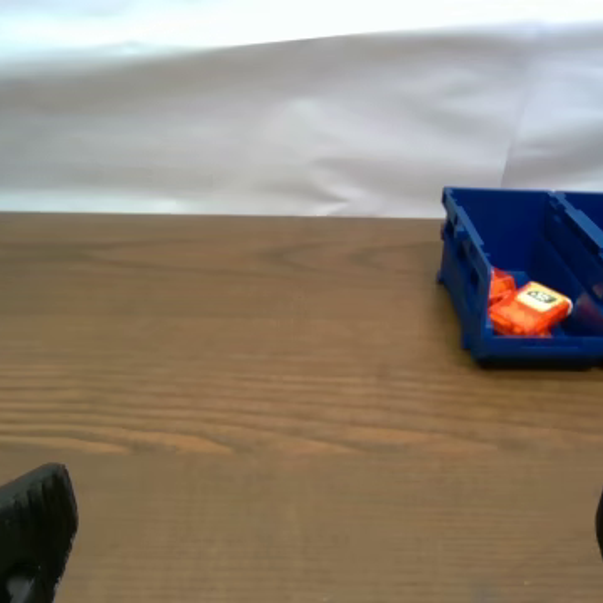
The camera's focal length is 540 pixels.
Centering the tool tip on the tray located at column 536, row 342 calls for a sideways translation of 13.0 cm right.
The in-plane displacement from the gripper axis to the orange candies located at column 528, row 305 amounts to 13.3 cm right and 10.9 cm down.
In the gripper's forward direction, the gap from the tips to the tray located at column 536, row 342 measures 26.3 cm.
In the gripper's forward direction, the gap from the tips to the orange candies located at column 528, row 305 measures 30.0 cm.
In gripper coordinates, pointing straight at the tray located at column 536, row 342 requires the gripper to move down.
